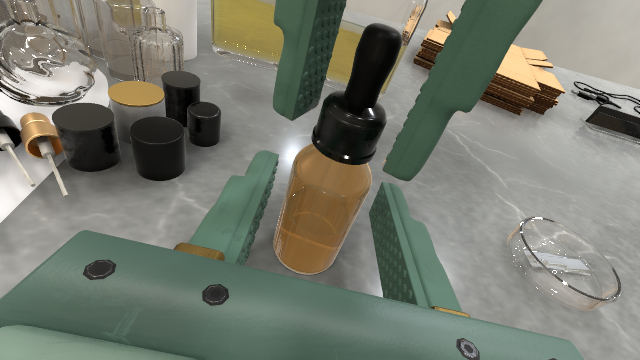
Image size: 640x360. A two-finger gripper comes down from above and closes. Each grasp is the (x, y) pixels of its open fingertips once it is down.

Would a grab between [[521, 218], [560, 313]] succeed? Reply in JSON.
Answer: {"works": true}

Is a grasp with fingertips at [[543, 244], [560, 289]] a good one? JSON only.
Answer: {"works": false, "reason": "slips"}

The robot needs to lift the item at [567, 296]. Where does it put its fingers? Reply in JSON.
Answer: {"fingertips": [[499, 219], [620, 326]]}

